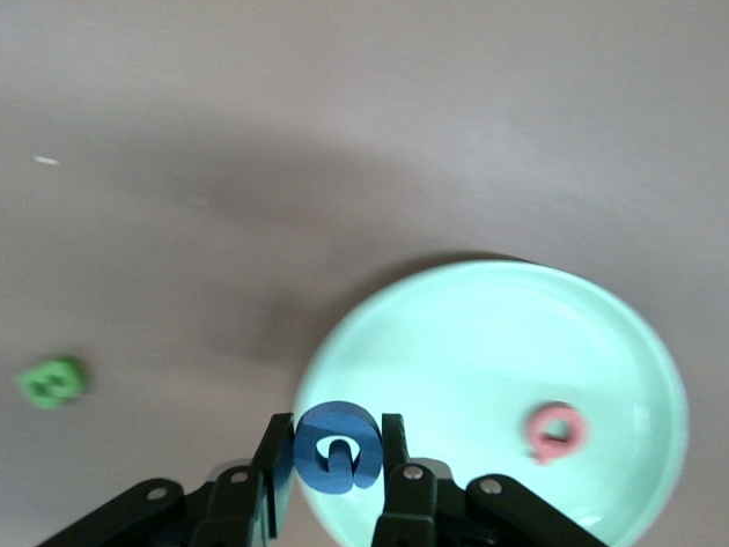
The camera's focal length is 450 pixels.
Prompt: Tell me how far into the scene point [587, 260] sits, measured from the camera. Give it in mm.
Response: The camera is 234 millimeters from point [587, 260].

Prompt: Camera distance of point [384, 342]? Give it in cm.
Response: Approximately 23.9 centimeters.

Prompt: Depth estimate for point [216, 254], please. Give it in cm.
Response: Its depth is about 24.0 centimeters.

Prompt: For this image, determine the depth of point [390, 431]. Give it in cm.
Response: 14.2 centimeters.

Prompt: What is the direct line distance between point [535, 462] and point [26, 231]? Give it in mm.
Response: Around 312 millimeters.

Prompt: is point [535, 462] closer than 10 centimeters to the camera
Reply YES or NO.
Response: NO.

